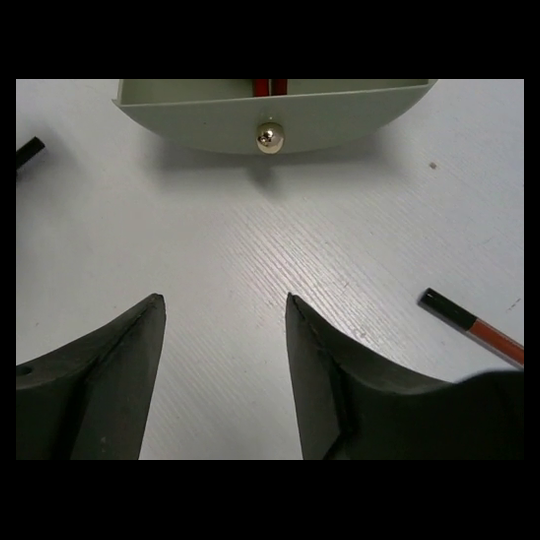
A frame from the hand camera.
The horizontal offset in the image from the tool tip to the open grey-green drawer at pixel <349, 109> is 8.0cm right.
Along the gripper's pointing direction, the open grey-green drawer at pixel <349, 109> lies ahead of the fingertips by 16.8cm.
